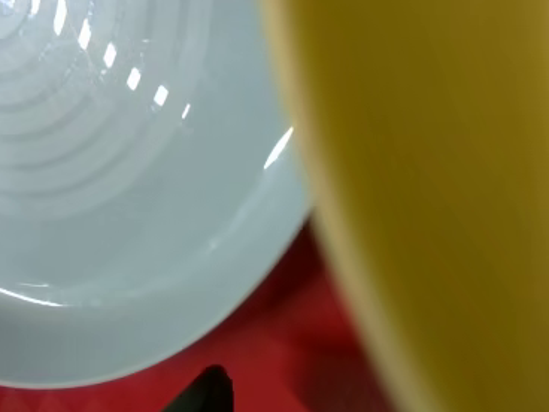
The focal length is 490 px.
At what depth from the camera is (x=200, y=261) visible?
0.374 feet

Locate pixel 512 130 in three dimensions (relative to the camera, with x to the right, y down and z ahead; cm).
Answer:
(4.2, -1.3, 8.2)

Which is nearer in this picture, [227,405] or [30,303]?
[227,405]

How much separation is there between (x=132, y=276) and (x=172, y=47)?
0.056 m

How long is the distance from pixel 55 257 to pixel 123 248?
0.075 ft

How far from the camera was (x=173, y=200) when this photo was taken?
115 mm

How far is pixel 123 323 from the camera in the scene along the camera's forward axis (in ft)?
0.403

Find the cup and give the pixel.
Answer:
[548,199]

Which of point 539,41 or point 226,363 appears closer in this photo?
point 539,41

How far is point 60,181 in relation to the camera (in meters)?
0.131

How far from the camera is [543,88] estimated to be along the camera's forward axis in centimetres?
8.3

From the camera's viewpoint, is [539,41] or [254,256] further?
[254,256]

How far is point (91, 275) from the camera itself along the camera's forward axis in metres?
0.130

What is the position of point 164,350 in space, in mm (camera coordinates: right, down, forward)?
(-25, 33, 113)

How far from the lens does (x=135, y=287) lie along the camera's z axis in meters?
0.124

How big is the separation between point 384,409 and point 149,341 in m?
0.056

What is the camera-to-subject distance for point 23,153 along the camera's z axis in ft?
0.443
